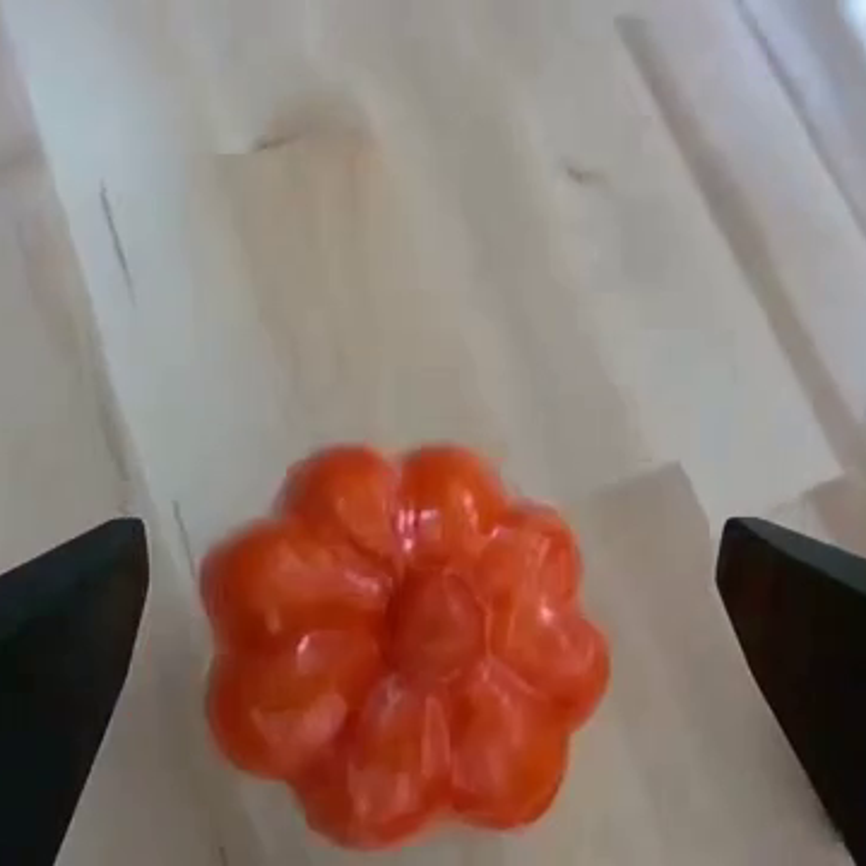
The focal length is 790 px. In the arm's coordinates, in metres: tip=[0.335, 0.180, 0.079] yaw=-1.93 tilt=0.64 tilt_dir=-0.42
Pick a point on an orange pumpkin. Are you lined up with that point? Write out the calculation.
Orange pumpkin: pixel (402, 631)
Where the gripper would land if lowered straight down: (430, 579)
Offset right in the picture ≈ -0.004 m
Offset up in the picture ≈ -0.009 m
Picture right, in the arm's axes = (cos(yaw), sin(yaw)) = (cos(-1.93), sin(-1.93)) = (-0.352, -0.936)
Picture up, in the arm's axes = (-sin(yaw), cos(yaw)) = (0.936, -0.352)
Move = offset right · picture right + offset up · picture up = -0.004 · (-0.352, -0.936) + (-0.009) · (0.936, -0.352) = (-0.007, 0.007) m
Goal = tip + move = (0.335, 0.180) + (-0.007, 0.007) = (0.328, 0.187) m
Distance to move = √((-0.007)² + 0.007²) = 0.010 m
Lined up (within 0.02 m)? 0.010 < 0.02, so yes
